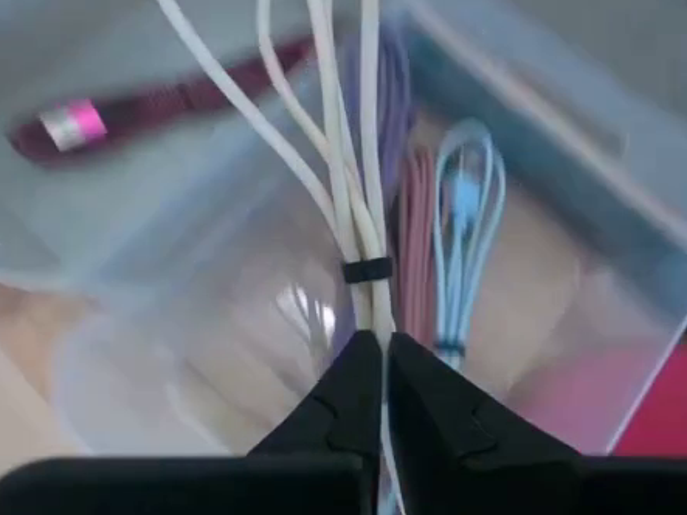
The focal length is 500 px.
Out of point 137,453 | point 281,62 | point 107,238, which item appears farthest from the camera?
point 281,62

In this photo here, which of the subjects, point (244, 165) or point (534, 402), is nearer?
point (534, 402)

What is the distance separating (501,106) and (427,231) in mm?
59

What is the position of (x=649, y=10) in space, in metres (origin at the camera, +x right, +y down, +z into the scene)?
(0.173, -0.140, 0.292)

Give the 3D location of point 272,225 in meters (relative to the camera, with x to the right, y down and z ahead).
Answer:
(-0.033, -0.014, 0.233)

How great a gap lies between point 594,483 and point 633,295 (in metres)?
0.21

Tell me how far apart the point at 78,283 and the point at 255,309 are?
0.08 m

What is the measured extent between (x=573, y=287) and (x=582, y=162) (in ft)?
0.20

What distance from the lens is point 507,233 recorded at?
235 millimetres

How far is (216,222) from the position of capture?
0.23 metres

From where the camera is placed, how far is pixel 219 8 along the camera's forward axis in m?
0.26

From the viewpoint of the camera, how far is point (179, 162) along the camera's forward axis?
0.24 meters

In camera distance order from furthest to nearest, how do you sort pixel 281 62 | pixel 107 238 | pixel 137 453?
pixel 281 62 > pixel 107 238 > pixel 137 453

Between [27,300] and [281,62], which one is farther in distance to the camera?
[281,62]

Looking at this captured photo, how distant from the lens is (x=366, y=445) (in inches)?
2.39

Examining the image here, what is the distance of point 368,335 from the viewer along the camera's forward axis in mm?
106

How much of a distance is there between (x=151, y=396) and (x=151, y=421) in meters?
0.01

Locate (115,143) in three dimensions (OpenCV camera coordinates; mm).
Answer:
(-105, -53, 234)

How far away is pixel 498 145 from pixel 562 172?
30 millimetres

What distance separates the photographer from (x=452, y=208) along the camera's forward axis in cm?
21.5

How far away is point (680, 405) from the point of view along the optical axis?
199mm

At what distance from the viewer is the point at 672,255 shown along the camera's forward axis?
0.643ft
